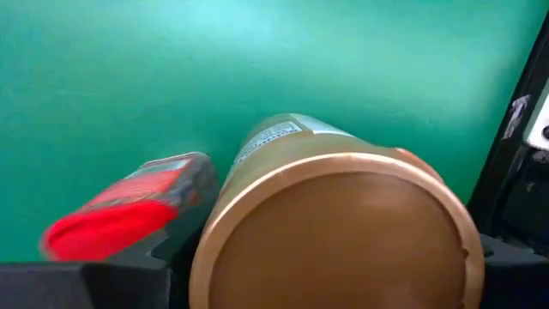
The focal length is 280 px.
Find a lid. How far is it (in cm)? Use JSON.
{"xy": [347, 234], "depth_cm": 6.0}
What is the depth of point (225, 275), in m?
0.060
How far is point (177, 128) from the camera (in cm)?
16.9
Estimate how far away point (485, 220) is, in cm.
18.0
